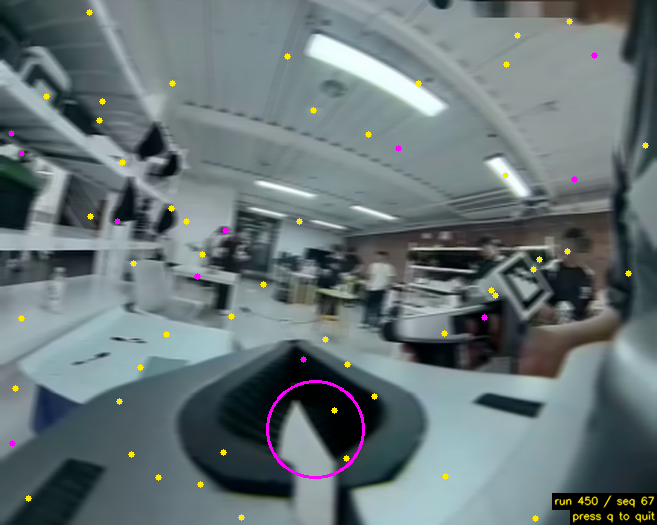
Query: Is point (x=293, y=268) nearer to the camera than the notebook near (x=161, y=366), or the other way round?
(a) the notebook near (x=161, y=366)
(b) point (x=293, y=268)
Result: a
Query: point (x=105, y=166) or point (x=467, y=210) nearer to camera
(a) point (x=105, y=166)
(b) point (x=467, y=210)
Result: a
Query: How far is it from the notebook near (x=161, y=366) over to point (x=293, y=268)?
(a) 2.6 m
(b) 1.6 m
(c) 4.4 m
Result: c
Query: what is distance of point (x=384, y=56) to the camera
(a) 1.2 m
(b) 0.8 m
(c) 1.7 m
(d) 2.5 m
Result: a
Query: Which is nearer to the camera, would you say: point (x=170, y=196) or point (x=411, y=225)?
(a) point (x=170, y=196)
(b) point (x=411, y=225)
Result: a
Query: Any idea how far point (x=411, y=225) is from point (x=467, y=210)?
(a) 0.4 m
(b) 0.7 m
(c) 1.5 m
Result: c
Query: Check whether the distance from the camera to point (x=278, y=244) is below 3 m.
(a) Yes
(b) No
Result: b
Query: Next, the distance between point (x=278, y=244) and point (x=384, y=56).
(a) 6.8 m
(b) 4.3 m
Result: b
